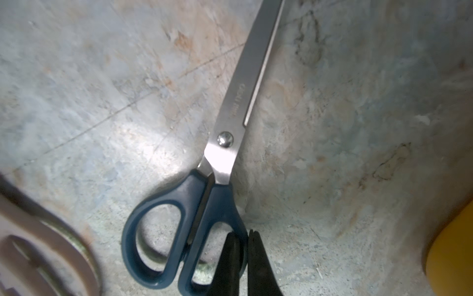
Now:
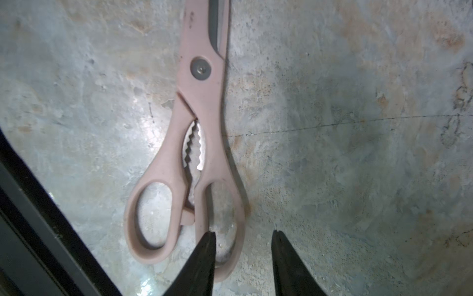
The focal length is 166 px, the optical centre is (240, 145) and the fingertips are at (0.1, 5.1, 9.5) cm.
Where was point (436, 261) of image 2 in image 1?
[355, 209]
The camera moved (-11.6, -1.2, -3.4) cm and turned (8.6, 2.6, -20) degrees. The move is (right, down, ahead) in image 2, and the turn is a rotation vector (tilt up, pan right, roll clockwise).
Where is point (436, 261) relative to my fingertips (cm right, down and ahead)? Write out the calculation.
In image 1: (355, 209)
Lens distortion: small
Without the rotation = (355, 209) rotated by (-8.6, -2.6, 20) degrees = (319, 275)
Disparity in x = 319 − 436 = -117 px
Pixels from centre = 319 − 240 = 79 px
Depth = (focal length × move right − pixels from centre × move ahead) ÷ disparity = (166 × (-11.6) − 79 × (-3.4)) ÷ (-117) = (-1925.6 − (-268.6)) ÷ (-117) = -1657 ÷ (-117) = 14.2 cm
Right of the camera ≈ 16.8 cm
Down from the camera ≈ 9.3 cm
From the fingertips = (right, down, depth) − fingertips = (16.8, 9.3, 14.2) − (0.1, 5.1, 9.5) = (16.7, 4.2, 4.7) cm
Would the fingertips close on that exact spot? no
